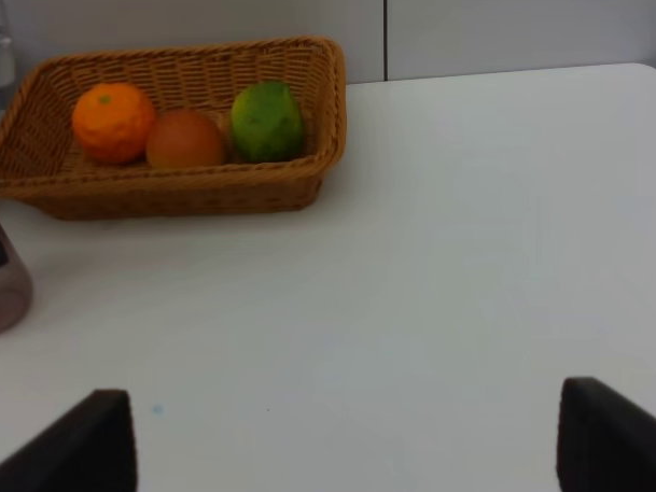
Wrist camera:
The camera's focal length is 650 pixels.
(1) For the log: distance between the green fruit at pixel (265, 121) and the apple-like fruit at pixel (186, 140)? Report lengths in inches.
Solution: 2.6 in
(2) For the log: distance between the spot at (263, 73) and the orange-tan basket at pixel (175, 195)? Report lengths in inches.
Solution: 6.9 in
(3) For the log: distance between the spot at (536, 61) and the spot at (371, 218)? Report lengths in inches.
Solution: 10.4 in
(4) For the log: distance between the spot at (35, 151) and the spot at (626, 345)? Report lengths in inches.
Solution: 19.8 in
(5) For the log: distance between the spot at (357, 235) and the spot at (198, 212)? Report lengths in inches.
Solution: 5.4 in
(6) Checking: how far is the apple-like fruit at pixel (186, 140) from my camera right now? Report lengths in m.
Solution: 0.534 m
